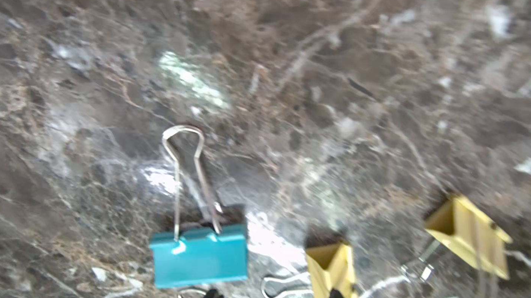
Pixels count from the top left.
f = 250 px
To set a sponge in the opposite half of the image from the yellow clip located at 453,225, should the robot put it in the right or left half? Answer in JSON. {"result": "left"}
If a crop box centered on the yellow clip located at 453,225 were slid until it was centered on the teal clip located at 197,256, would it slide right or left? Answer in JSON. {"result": "left"}
